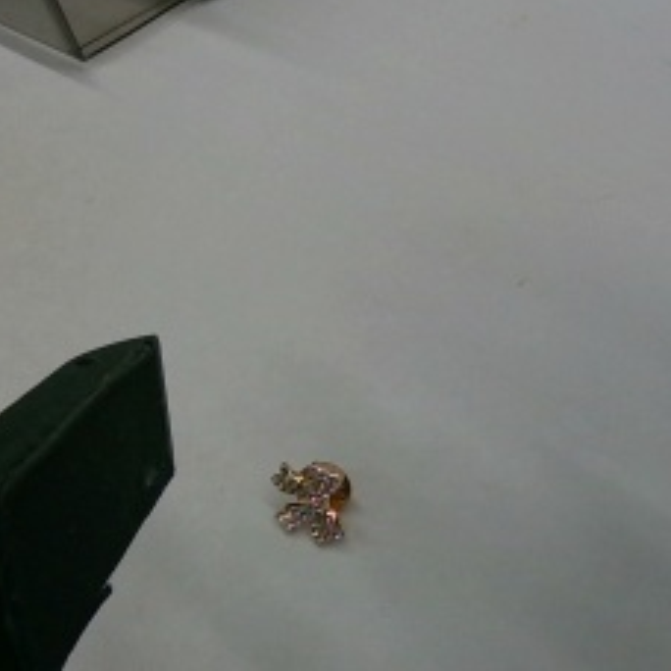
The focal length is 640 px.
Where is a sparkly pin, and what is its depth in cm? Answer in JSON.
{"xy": [319, 487], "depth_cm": 12.6}
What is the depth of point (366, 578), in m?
0.12
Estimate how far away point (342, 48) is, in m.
0.23
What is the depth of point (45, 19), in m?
0.25
